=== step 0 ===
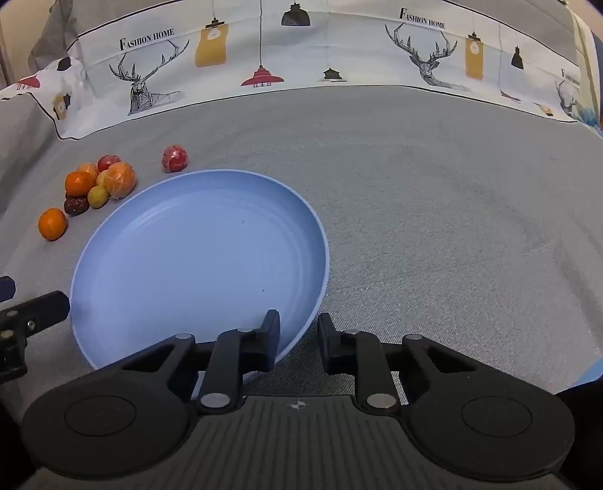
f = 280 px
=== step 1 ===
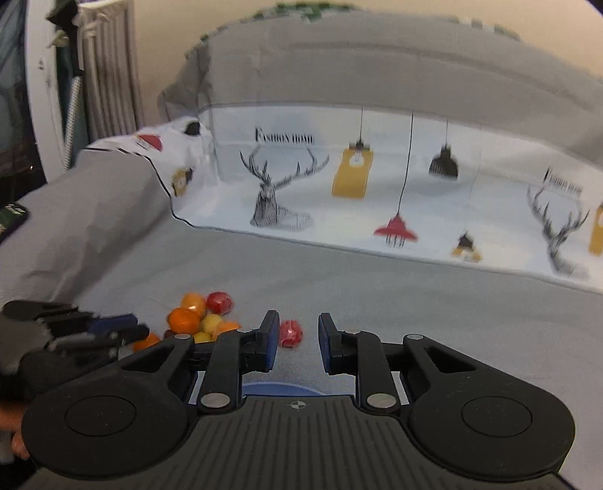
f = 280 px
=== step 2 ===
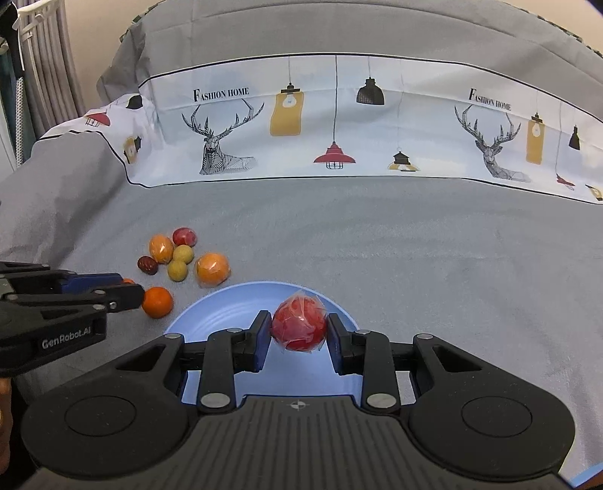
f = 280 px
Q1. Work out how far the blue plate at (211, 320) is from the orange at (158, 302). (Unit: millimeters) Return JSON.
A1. {"value_mm": 70}

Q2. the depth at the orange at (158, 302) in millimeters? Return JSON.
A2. {"value_mm": 284}

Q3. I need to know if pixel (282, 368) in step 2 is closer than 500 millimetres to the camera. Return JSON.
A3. {"value": true}

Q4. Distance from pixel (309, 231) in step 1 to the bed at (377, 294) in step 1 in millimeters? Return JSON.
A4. {"value_mm": 188}

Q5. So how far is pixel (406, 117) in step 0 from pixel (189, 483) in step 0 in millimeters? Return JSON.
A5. {"value_mm": 443}

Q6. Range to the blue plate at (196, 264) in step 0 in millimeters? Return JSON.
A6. {"value_mm": 181}

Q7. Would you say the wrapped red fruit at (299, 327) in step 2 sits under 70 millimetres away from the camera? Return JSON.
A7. {"value": false}

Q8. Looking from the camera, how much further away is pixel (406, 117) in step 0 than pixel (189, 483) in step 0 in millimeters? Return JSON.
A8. {"value_mm": 329}

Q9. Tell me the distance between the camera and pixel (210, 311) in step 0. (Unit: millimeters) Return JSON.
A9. {"value_mm": 161}

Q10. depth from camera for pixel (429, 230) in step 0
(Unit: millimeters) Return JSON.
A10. {"value_mm": 226}

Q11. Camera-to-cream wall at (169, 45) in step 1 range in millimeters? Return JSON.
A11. {"value_mm": 683}

